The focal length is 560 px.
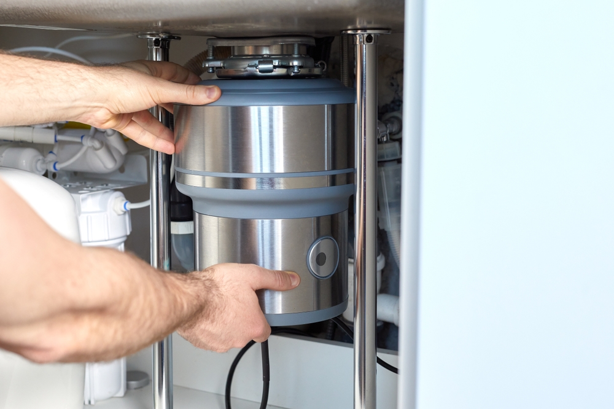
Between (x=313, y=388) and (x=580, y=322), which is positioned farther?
(x=313, y=388)

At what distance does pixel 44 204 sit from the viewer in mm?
664

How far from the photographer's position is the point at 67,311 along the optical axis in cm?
39

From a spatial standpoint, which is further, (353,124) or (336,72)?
(336,72)

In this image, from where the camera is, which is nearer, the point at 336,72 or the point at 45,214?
the point at 45,214

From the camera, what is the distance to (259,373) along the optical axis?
3.52 feet

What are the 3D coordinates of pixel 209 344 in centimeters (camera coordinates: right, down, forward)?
(-11, 16, 63)

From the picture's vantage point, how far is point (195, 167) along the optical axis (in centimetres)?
69

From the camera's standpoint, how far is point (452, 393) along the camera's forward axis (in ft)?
1.31

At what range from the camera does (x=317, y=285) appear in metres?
0.70

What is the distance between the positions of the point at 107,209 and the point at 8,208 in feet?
2.27

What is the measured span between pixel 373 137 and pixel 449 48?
0.31m

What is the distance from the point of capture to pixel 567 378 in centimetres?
39

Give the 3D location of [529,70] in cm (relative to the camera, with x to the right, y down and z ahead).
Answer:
(14, -9, 37)

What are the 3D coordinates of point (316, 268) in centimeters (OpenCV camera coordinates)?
(1, 8, 70)

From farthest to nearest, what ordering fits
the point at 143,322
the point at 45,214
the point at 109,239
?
the point at 109,239, the point at 45,214, the point at 143,322

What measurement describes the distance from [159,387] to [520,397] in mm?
656

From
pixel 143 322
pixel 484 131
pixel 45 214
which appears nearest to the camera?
pixel 484 131

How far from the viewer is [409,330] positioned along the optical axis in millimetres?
402

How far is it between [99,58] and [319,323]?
78 cm

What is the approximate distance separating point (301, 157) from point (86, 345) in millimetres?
321

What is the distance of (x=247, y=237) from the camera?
0.68m

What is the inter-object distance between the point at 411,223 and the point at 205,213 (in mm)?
378
